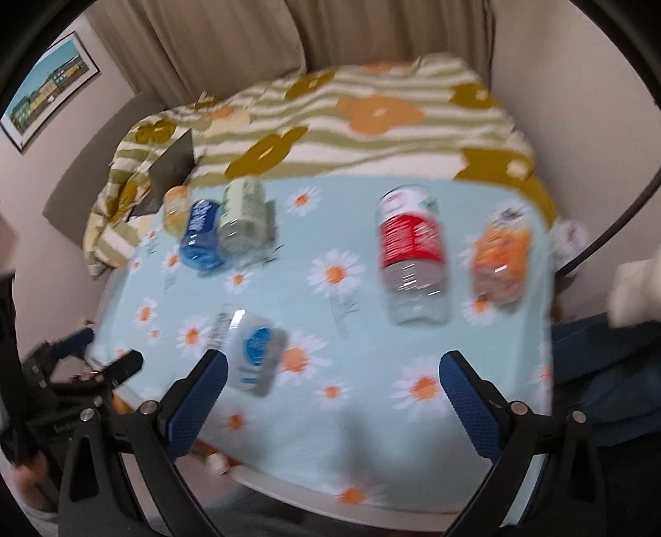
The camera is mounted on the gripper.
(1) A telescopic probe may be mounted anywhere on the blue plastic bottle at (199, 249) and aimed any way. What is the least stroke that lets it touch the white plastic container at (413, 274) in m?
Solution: 0.198 m
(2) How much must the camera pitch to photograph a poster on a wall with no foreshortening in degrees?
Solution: 59°
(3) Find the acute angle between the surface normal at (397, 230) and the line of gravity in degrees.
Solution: 27°
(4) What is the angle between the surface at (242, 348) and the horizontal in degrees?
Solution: 59°
